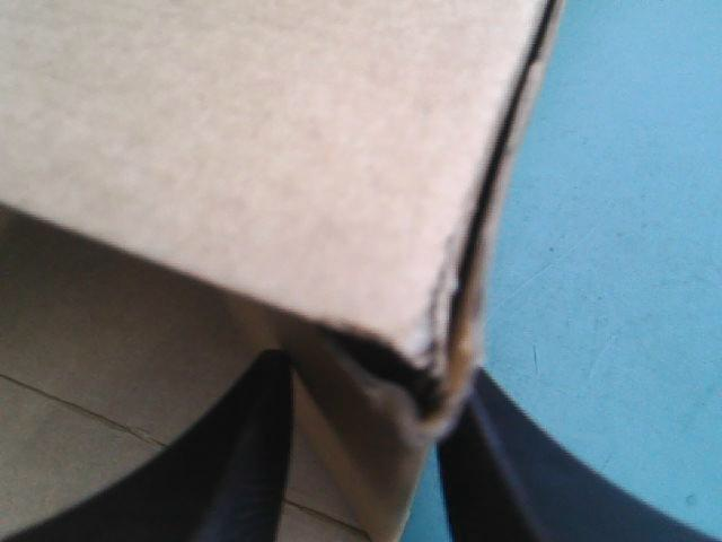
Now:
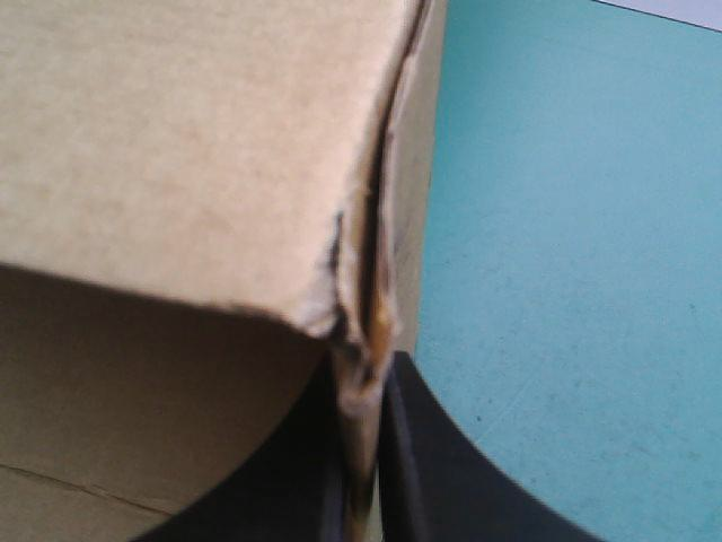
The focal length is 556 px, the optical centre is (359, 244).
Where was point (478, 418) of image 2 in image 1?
[552, 248]
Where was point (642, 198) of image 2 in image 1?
[718, 73]
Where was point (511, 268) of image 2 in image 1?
[588, 128]
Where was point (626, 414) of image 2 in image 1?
[690, 252]
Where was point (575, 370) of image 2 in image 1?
[645, 215]
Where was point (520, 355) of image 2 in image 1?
[593, 200]
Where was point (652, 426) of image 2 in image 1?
[713, 262]
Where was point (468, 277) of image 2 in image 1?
[547, 134]
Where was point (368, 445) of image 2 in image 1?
on the gripper
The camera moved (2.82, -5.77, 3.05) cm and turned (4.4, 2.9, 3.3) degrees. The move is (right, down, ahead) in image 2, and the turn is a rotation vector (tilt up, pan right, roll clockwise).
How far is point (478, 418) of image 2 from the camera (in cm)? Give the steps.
Same point in image 1: (552, 248)
Lens distortion: small
Without the rotation = (552, 248) rotated by (-4.4, -2.9, -3.3) degrees = (523, 280)
Disparity in y = 280 - 418 = -138 px
Pixels from centre = 280 - 244 = 36 px
Depth = (focal length * move down - pixels from centre * move ahead) / disparity = (556 * (-5.77) - 36 * 3.05) / (-138) = (-3208.12 - 109.8) / (-138) = -3317.92 / (-138) = 24.0 cm
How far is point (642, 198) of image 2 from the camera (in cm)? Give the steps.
Same point in image 1: (718, 73)
Lens distortion: small
Without the rotation = (718, 73) rotated by (-4.4, -2.9, -3.3) degrees = (664, 105)
Disparity in y = 105 - 198 = -93 px
Pixels from centre = 105 - 244 = -139 px
Depth = (focal length * move down - pixels from centre * move ahead) / disparity = (556 * (-5.77) - (-139) * 3.05) / (-93) = (-3208.12 - (-423.95)) / (-93) = -2784.17 / (-93) = 29.9 cm
